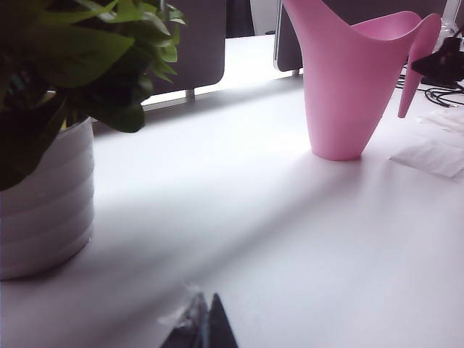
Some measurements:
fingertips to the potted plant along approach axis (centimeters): 13.0
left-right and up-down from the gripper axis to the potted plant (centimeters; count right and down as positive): (-9.4, -5.3)
